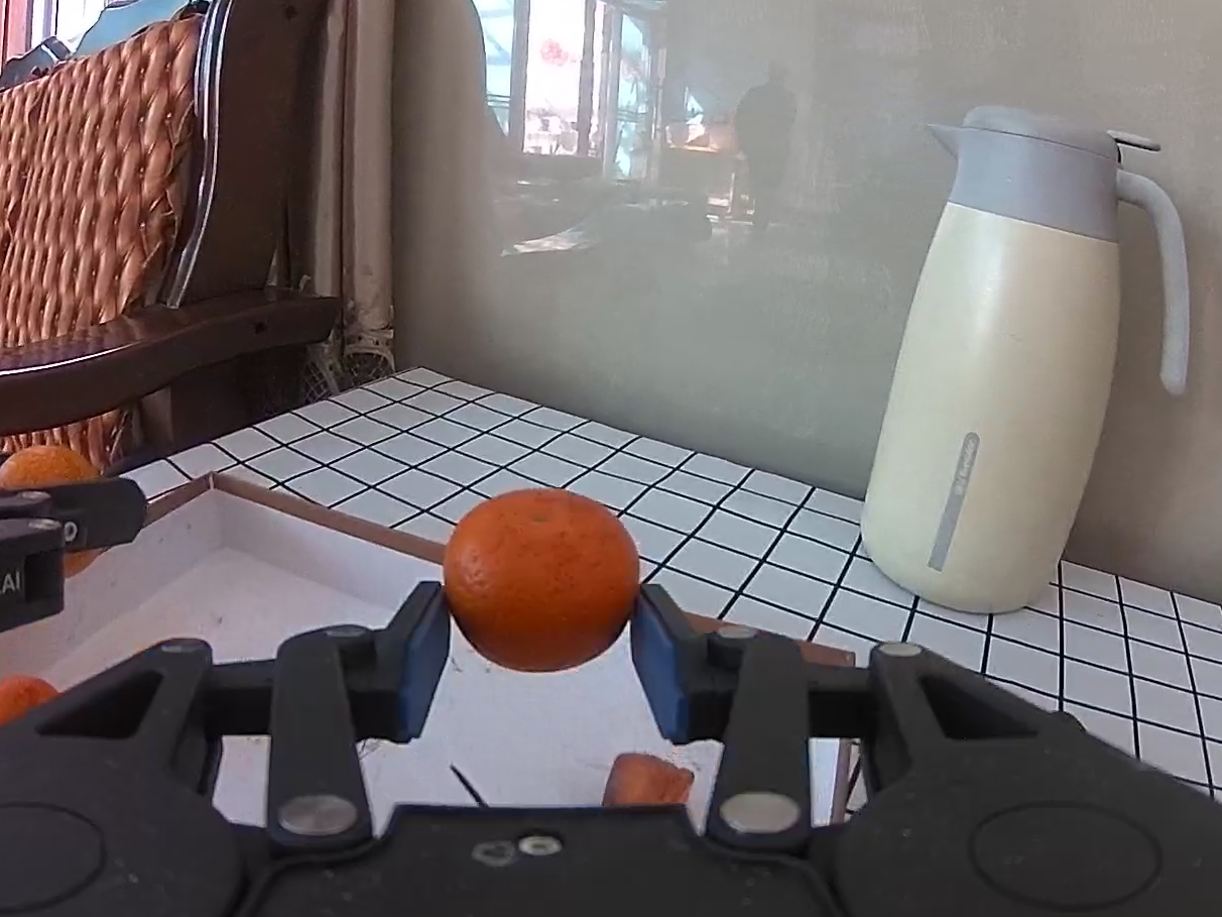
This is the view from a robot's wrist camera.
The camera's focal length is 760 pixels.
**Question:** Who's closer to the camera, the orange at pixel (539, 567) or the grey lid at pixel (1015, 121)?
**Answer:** the orange

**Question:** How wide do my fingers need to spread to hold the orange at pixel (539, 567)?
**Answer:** 36 mm

